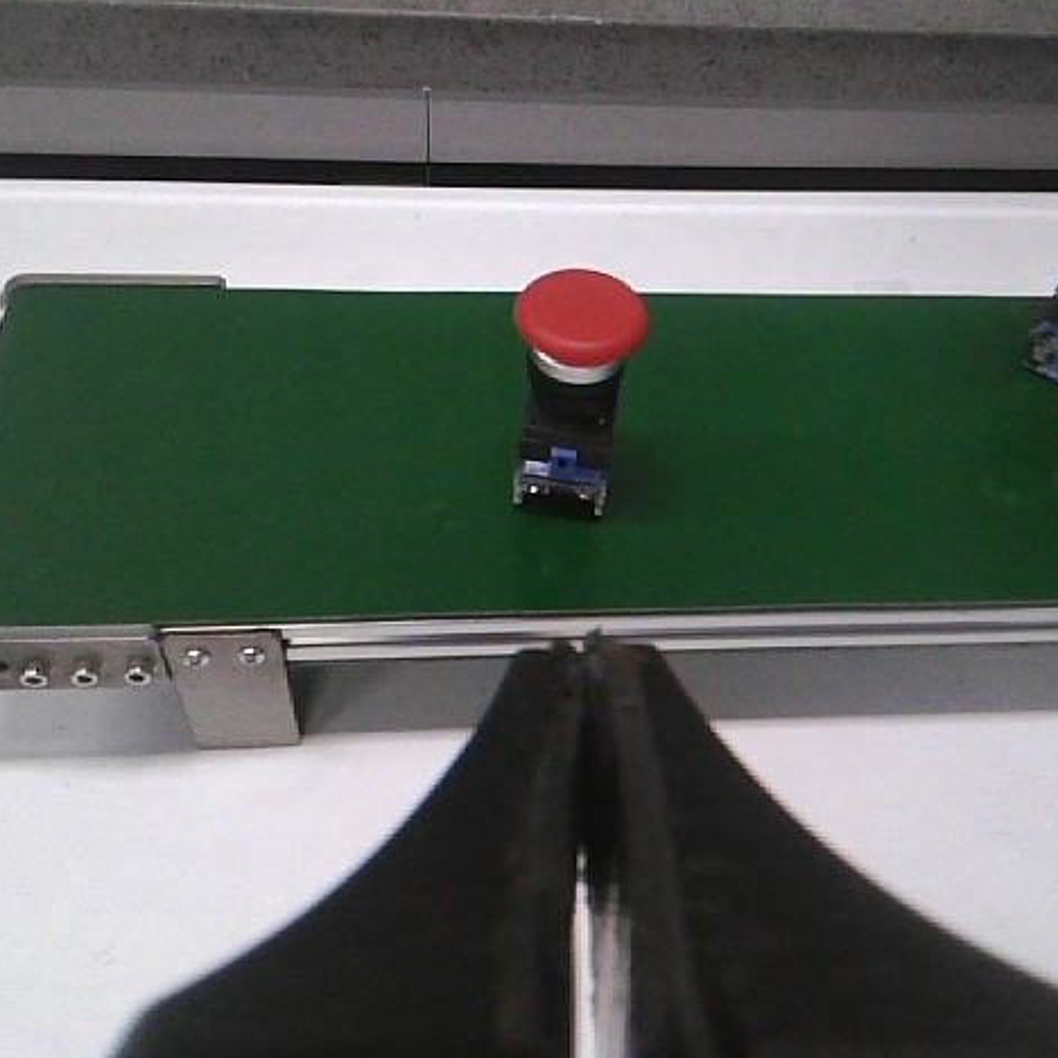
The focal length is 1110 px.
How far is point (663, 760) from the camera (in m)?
0.09
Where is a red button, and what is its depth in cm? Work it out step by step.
Position in the image: (584, 317)
Edges: (516, 317), (647, 317)
Size in the image = 647 - 516 = 131 px
Actual size ≈ 3.7 cm
Depth = focal length × actual size / size in the image = 1110 × 3.7 / 131 = 31.4 cm
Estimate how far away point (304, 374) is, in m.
0.39
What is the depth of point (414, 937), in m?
0.07
